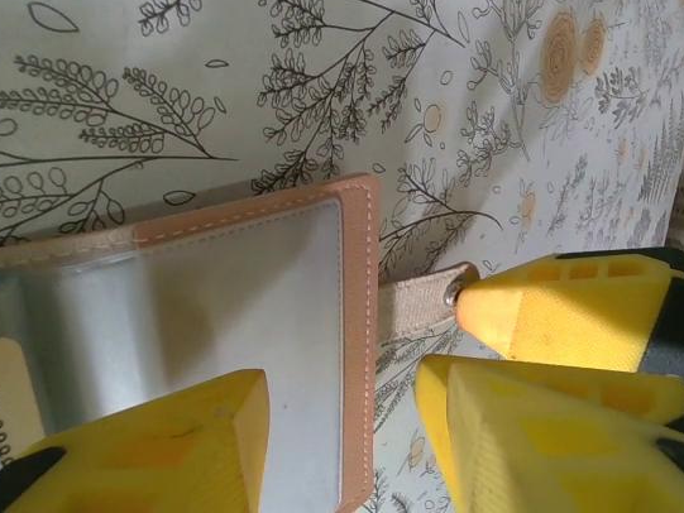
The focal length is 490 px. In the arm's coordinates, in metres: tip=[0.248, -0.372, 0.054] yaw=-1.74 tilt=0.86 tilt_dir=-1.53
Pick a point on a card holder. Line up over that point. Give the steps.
Card holder: pixel (156, 307)
Going straight down, the gripper lands at: (266, 339)
Offset right in the image: about -0.023 m
Offset up in the image: about 0.017 m
Image right, in the arm's axes = (cos(yaw), sin(yaw)) = (cos(-1.74), sin(-1.74)) = (-0.168, -0.986)
Image up, in the arm's axes = (-sin(yaw), cos(yaw)) = (0.986, -0.168)
Move = offset right * image right + offset up * image up = -0.023 * (-0.168, -0.986) + 0.017 * (0.986, -0.168) = (0.021, 0.020) m
Goal = tip + move = (0.248, -0.372) + (0.021, 0.020) = (0.269, -0.352) m
Distance to move = sqrt(0.021^2 + 0.020^2) = 0.029 m
Already lined up (within 0.02 m)? 0.029 >= 0.02, so no
